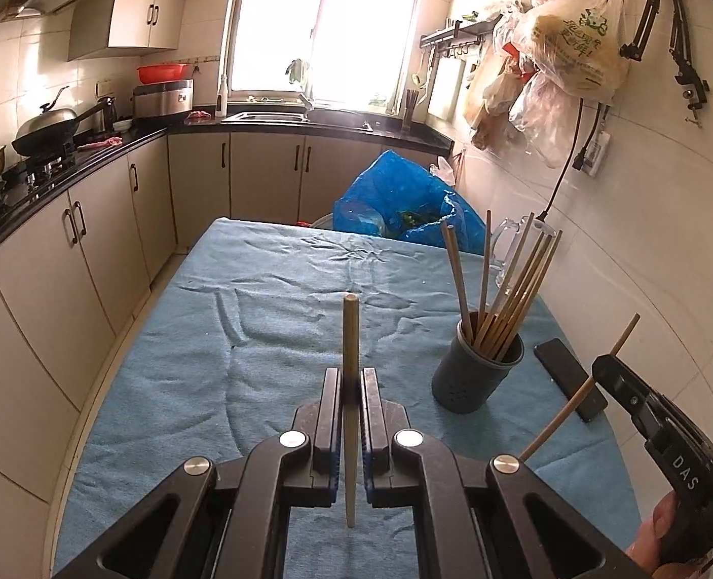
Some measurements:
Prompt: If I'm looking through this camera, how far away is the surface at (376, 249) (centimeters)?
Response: 61 centimeters

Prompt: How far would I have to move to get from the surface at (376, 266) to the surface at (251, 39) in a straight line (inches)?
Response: 76 inches

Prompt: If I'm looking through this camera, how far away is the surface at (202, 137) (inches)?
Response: 50 inches

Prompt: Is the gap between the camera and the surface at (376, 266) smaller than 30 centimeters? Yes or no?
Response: no

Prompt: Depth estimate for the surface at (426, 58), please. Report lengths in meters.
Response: 1.42 meters

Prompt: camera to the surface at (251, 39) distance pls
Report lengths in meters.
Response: 1.44 meters

